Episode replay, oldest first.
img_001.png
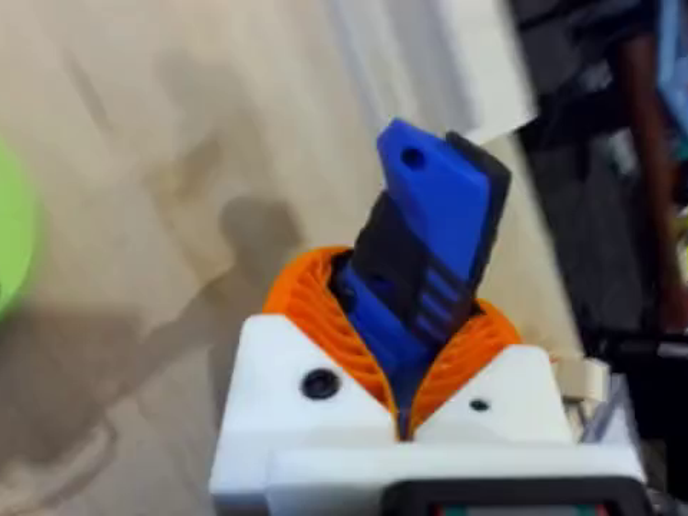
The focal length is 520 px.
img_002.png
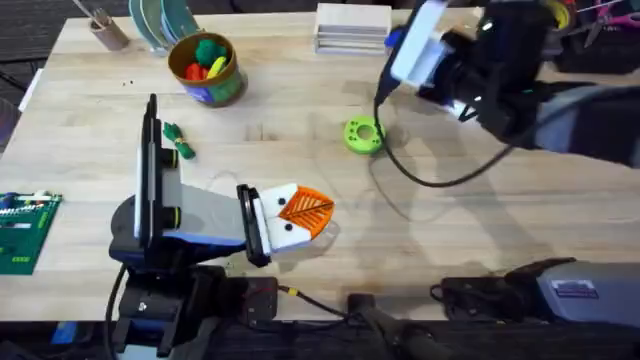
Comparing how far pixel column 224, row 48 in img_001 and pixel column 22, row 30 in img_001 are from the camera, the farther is pixel column 224, row 48 in img_001.
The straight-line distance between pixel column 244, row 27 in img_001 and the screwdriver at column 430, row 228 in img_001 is 172 millimetres.
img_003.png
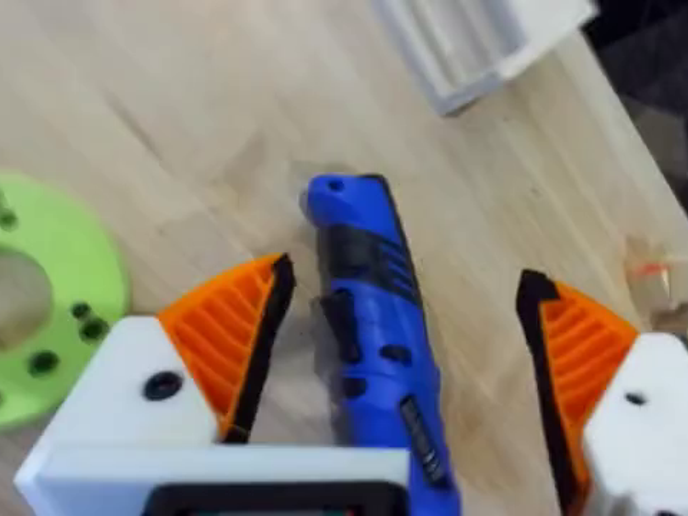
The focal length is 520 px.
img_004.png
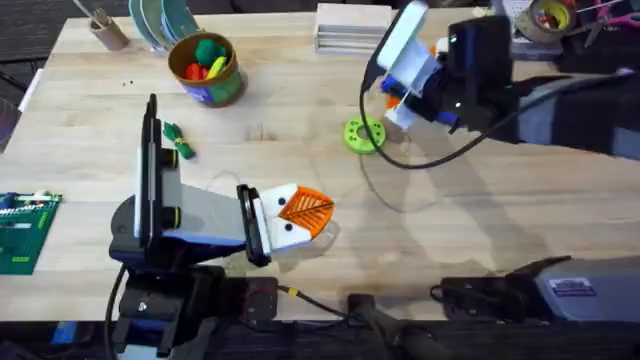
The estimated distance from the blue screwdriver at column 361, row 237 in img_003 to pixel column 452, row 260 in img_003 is 87 millimetres.
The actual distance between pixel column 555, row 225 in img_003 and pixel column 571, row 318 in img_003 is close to 204 millimetres.
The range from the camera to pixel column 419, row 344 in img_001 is 179 millimetres.
